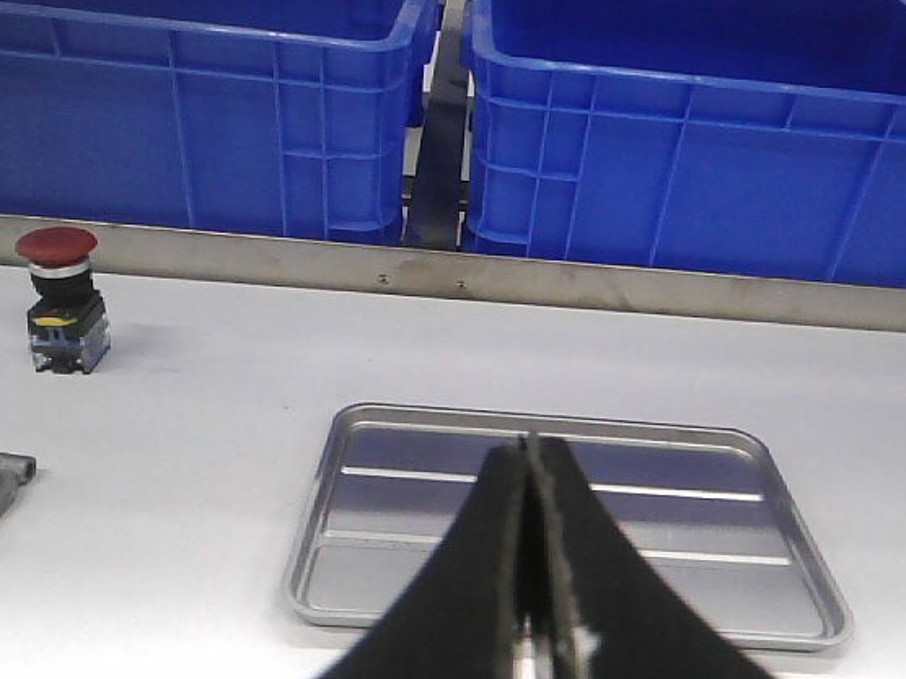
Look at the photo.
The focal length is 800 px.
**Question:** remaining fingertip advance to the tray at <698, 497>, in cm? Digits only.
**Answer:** 25.1

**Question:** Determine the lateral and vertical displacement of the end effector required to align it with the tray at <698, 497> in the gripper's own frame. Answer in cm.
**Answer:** 9.0 right, 17.6 down

